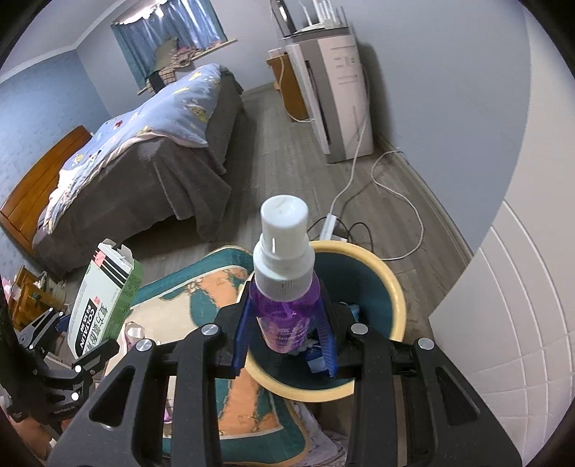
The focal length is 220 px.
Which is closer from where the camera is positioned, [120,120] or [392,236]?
[392,236]

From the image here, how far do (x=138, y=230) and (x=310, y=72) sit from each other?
1.00m

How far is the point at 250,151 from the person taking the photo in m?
1.30

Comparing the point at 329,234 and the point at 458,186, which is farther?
the point at 329,234

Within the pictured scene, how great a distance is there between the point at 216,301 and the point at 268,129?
1.40m

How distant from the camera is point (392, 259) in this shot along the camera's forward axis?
1.926 ft

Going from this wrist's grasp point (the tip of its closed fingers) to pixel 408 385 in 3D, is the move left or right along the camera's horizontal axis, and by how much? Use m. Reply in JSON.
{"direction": "right", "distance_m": 0.042}

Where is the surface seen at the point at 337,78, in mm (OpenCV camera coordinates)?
(198, -590, 664)

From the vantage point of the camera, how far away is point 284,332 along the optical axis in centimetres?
10.5

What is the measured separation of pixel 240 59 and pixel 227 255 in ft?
9.87

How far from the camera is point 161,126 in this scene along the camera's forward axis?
63.6cm

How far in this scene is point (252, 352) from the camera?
0.966 feet

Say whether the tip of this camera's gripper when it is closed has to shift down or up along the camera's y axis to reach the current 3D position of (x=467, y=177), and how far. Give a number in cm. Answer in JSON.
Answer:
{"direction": "up", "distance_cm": 17.5}

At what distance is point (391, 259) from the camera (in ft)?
1.93

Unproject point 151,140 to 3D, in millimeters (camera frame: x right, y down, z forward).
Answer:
(-479, -336, 633)

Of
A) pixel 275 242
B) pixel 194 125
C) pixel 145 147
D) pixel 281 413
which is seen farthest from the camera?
pixel 194 125

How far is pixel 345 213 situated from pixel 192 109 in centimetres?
80.5

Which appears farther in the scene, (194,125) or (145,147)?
(194,125)

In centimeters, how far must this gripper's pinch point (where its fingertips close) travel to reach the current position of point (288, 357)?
39.1

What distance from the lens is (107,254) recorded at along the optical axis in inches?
6.35

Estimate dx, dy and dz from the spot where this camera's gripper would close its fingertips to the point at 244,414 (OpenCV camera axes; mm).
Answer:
(-62, 231, 115)

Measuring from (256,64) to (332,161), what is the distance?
96.70 inches

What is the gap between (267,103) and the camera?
1961mm

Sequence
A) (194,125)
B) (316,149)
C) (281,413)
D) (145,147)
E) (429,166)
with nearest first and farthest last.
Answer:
(281,413) < (429,166) < (145,147) < (194,125) < (316,149)

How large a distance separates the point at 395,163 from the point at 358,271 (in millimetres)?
658

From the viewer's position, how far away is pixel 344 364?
64mm

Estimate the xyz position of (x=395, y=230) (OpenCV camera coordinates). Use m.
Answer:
(0.353, -0.016, 0.644)
